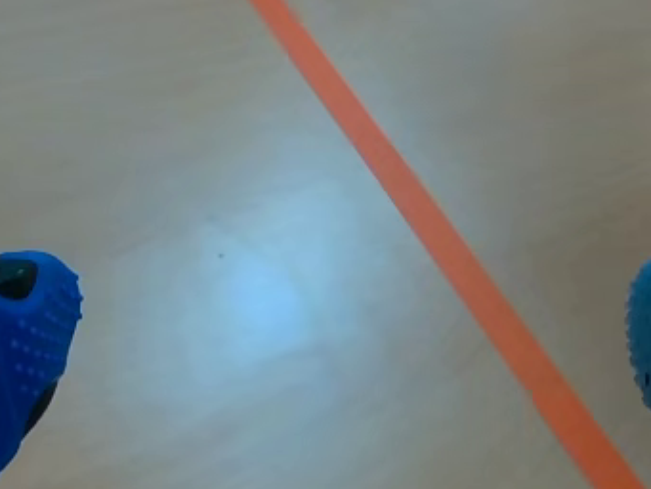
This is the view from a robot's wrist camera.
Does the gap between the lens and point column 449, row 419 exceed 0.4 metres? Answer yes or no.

No

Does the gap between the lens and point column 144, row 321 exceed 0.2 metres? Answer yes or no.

Yes

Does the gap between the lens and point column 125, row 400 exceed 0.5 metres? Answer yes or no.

No

